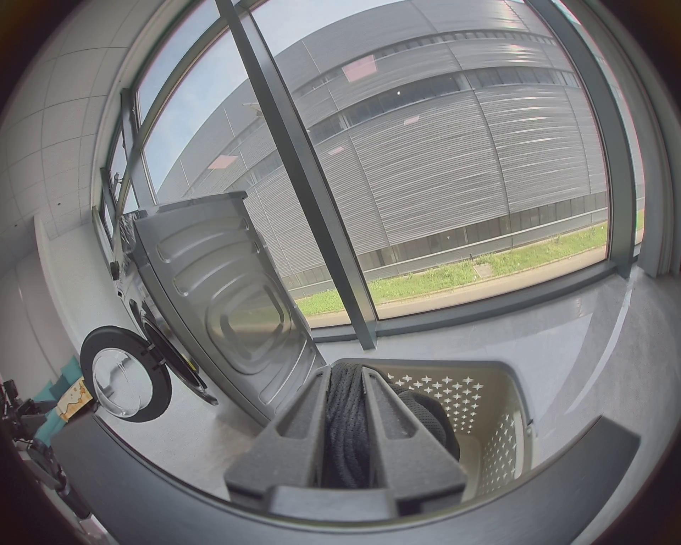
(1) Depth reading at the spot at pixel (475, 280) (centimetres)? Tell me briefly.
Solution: Relative to the camera, the spot at pixel (475, 280) sits at a depth of 72.9 centimeters.
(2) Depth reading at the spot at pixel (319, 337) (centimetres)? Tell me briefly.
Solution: Relative to the camera, the spot at pixel (319, 337) sits at a depth of 103.1 centimeters.
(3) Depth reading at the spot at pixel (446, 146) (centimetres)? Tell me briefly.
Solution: Relative to the camera, the spot at pixel (446, 146) sits at a depth of 53.5 centimeters.
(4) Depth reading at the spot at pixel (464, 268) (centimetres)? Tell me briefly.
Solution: Relative to the camera, the spot at pixel (464, 268) sits at a depth of 72.4 centimeters.
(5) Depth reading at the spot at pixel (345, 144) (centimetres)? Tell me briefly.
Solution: Relative to the camera, the spot at pixel (345, 144) sits at a depth of 63.8 centimeters.
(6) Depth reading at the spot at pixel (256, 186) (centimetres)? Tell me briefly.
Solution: Relative to the camera, the spot at pixel (256, 186) sits at a depth of 81.5 centimeters.
